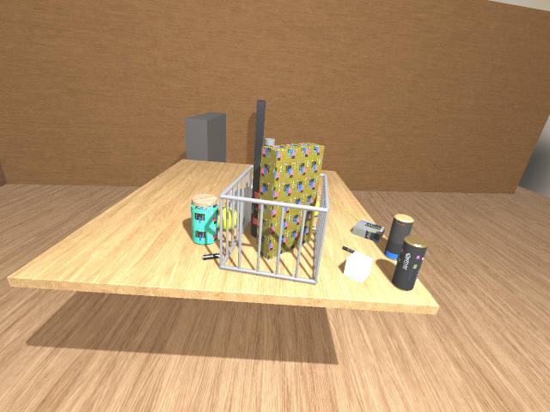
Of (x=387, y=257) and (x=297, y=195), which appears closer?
(x=297, y=195)

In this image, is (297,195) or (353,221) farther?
(353,221)

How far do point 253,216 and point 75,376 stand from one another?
3.757ft

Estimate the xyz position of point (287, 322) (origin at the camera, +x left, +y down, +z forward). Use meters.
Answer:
(-0.073, 0.684, 1.562)

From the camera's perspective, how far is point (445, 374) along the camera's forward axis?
1.332 m

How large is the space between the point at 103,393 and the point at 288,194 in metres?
1.199

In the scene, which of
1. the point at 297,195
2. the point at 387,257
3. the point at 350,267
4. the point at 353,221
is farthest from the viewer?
the point at 353,221

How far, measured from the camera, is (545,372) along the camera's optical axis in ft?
4.546

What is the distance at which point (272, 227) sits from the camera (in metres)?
0.715

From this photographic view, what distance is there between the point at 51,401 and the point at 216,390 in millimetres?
664

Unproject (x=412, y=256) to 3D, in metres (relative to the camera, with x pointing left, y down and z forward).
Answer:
(-0.327, 0.119, 0.631)

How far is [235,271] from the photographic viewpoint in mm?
690

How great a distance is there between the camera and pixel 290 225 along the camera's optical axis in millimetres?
768

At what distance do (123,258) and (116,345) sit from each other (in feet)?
3.072

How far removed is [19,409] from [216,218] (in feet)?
3.821

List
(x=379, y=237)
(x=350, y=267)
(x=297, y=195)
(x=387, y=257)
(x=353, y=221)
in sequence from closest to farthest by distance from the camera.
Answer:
(x=350, y=267) → (x=297, y=195) → (x=387, y=257) → (x=379, y=237) → (x=353, y=221)

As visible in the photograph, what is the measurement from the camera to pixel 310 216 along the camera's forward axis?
32.39 inches

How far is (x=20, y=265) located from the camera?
6.028ft

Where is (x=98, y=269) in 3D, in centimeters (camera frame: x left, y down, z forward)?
(43.4, 15.7, 65.4)

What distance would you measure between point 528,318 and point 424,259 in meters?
0.728

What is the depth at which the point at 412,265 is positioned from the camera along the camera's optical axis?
639 millimetres

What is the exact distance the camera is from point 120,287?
616 millimetres
